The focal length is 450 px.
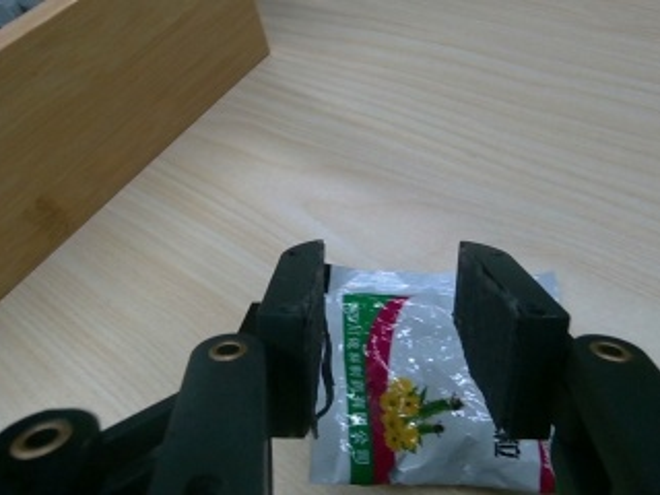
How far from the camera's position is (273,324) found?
0.240 feet

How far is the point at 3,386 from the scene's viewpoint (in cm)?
16.9

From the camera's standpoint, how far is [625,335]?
0.142m

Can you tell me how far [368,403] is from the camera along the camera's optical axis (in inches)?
4.85

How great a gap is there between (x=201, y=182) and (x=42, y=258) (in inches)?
2.94

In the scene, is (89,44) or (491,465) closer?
(491,465)

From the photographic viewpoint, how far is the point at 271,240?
0.613 ft

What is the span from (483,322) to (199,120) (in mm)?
199

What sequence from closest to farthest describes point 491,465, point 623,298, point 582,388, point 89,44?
1. point 582,388
2. point 491,465
3. point 623,298
4. point 89,44

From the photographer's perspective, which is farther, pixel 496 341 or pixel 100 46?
pixel 100 46

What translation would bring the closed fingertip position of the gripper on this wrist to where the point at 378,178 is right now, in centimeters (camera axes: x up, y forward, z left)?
(3.7, 8.4, -0.7)

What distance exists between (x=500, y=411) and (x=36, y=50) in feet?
0.622

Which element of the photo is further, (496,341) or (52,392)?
(52,392)

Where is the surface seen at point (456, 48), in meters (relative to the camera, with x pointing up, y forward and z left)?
(0.108, 0.238, -0.069)

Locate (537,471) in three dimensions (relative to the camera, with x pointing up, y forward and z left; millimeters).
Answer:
(-52, 102, -48)

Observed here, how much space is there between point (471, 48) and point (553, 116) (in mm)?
65

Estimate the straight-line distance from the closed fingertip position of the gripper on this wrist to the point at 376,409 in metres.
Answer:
0.039

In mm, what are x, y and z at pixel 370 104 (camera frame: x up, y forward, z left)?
(72, 224, -20)

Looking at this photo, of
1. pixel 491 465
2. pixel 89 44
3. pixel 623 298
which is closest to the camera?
pixel 491 465

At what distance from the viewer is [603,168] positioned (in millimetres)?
180

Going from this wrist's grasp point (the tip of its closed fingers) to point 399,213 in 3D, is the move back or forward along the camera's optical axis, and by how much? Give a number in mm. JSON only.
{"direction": "forward", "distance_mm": 72}

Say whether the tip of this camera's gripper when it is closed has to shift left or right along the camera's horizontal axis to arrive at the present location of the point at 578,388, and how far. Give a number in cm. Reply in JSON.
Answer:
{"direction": "right", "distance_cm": 2.1}

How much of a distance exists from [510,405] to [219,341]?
4.9 centimetres

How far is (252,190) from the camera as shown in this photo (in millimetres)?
203

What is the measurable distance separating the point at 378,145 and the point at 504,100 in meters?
0.066

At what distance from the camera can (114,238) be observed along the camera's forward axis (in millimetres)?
201

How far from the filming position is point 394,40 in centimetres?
25.1
